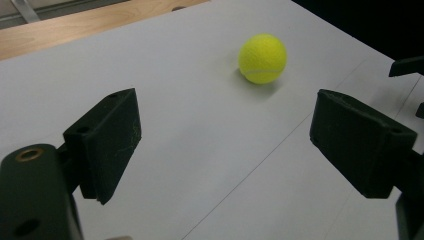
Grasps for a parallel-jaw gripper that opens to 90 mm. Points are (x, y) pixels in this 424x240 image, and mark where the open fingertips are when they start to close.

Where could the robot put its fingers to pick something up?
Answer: [[234, 57], [287, 64]]

